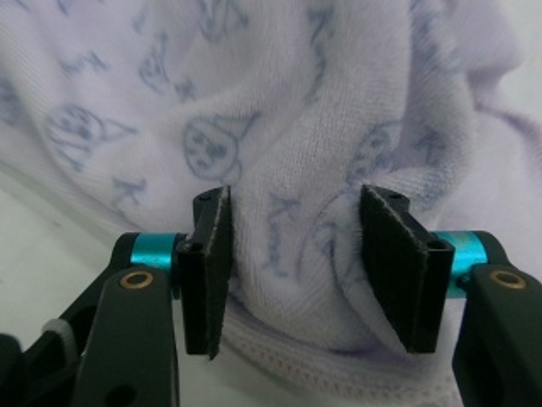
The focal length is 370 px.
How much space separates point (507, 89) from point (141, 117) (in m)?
0.174

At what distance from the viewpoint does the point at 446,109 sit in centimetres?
10.9

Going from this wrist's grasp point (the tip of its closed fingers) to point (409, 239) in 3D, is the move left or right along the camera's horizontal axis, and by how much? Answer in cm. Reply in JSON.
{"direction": "right", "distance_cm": 2.3}

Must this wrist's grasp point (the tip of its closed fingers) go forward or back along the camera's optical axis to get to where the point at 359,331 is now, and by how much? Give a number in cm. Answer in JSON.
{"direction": "back", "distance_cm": 2.1}

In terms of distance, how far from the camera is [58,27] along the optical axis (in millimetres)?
131

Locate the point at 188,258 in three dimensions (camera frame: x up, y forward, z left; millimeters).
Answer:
(-10, 69, 16)

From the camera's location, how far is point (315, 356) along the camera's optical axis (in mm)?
89

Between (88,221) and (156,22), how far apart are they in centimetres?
8.3

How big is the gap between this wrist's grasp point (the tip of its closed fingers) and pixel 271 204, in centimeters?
1.4

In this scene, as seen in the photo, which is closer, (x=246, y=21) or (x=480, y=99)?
(x=246, y=21)

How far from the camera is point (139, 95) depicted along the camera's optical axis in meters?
0.139

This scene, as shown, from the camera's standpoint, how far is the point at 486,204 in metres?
0.127

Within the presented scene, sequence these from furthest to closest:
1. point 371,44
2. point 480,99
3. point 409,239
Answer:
1. point 480,99
2. point 371,44
3. point 409,239

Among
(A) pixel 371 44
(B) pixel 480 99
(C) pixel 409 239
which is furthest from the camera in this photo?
(B) pixel 480 99

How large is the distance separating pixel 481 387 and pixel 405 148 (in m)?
0.069

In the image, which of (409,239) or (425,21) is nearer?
(409,239)

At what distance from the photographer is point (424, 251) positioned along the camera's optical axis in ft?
0.233

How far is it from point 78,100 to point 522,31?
0.238 metres

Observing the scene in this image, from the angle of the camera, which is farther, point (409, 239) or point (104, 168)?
point (104, 168)

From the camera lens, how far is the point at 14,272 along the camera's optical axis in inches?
4.37

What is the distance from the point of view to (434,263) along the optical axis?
71 millimetres

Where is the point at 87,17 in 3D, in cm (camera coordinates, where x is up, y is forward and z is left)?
(7.2, 13.9, 7.1)

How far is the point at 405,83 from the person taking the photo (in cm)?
10.4

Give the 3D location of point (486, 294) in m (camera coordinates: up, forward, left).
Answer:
(-0.015, 0.064, -0.037)

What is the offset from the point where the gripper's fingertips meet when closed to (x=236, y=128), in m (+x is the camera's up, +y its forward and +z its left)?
(0.031, 0.008, 0.016)

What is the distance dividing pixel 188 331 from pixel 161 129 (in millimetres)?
78

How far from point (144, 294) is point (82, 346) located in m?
0.015
